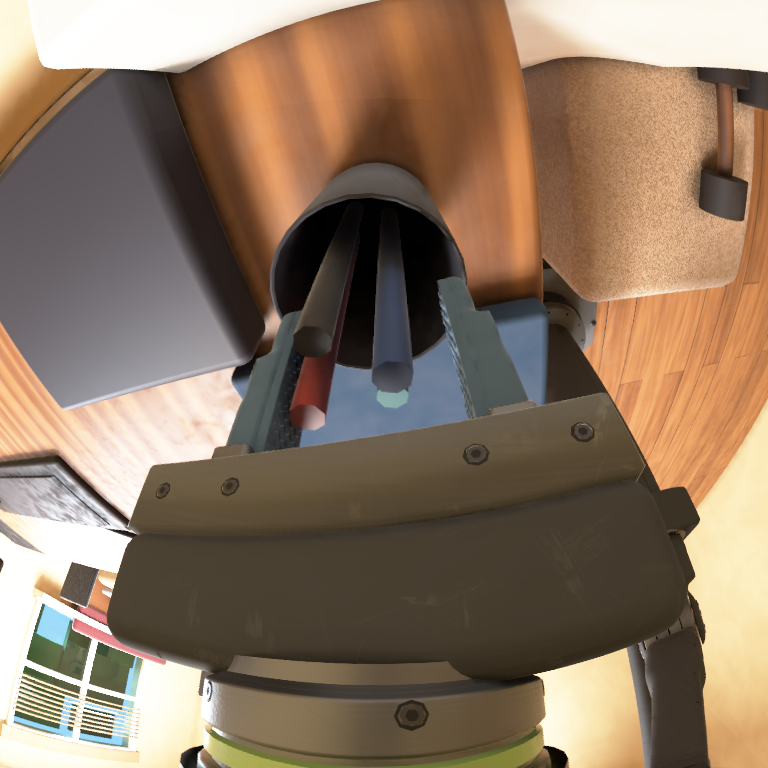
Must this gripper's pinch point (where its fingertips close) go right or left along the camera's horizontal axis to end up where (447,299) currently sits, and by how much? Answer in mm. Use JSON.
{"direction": "right", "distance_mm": 27}

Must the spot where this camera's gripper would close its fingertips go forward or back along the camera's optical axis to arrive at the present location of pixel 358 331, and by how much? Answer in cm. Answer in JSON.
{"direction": "forward", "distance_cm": 6.0}

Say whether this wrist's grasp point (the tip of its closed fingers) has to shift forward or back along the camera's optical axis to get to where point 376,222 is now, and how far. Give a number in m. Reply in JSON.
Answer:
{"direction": "forward", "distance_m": 0.105}

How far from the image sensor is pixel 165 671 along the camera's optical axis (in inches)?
106.57

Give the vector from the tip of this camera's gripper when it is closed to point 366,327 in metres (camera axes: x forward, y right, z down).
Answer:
(0.065, -0.007, -0.004)

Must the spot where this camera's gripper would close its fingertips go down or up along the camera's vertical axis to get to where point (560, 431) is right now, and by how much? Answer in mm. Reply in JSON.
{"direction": "down", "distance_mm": 39}

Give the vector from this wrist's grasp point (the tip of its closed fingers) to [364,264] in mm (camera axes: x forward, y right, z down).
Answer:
(128, -12, -66)

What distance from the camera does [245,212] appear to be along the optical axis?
0.251m

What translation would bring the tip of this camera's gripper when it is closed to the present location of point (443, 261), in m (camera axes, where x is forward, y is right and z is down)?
(0.054, 0.039, -0.043)

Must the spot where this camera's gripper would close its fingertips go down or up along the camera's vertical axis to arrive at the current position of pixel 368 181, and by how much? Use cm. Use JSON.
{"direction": "up", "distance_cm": 6.6}

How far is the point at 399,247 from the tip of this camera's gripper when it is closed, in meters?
0.047

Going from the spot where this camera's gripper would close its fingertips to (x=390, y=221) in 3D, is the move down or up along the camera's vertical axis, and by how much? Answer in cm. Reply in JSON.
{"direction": "up", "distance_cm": 6.8}

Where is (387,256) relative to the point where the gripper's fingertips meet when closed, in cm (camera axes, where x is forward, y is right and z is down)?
(0.5, 0.6, -2.7)

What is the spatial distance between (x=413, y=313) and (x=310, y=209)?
0.319 ft

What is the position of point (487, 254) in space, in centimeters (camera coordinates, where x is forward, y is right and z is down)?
(27.5, 8.4, -10.5)

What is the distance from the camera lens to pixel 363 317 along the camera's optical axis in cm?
22.5

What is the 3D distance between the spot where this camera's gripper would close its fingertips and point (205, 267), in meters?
0.151

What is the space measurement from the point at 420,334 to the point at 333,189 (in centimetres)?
8.8

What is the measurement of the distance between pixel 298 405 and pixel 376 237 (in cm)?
19.8

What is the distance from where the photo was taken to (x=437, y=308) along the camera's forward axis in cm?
19.4
